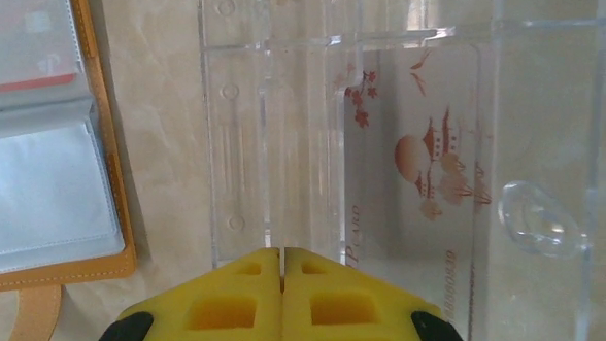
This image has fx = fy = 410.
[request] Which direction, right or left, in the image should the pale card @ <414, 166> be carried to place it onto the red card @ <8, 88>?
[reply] Left.
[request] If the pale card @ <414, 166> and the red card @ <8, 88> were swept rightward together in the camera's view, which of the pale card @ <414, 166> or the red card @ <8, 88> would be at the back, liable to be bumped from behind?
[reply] The red card.
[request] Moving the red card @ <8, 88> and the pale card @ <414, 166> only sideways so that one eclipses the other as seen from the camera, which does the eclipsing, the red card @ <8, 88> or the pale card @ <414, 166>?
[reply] The pale card.
